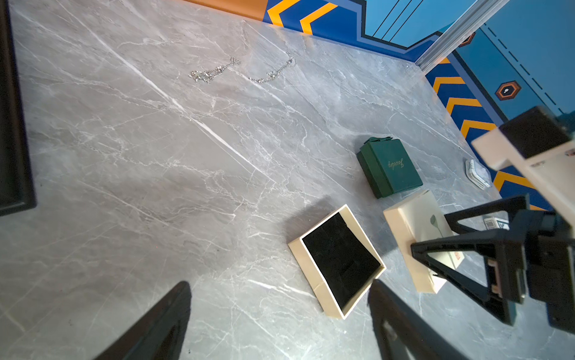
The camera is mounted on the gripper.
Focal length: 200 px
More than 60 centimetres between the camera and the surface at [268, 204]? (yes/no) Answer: no
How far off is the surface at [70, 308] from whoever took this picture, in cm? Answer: 15.6 centimetres
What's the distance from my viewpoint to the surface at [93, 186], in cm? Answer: 19.2 centimetres
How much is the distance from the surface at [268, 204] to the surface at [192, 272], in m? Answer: 0.106 metres
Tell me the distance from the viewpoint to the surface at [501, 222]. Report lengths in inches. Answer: 16.7 inches
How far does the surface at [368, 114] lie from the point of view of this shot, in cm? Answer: 42.7 centimetres
